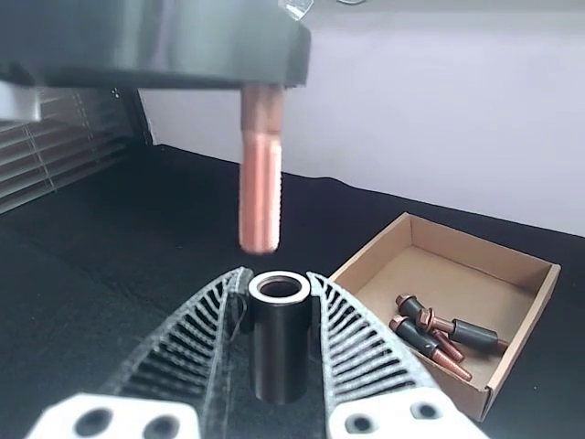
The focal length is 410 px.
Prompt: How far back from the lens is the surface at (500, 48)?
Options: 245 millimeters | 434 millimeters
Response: 434 millimeters

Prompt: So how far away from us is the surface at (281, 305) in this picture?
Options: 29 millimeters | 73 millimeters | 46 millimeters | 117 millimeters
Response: 117 millimeters

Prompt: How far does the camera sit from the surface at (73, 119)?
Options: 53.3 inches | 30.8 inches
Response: 30.8 inches

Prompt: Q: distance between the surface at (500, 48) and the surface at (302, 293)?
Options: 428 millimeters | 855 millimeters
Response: 428 millimeters

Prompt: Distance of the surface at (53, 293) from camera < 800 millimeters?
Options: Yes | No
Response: Yes

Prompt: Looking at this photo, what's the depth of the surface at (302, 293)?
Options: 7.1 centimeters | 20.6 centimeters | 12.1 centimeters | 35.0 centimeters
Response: 12.1 centimeters

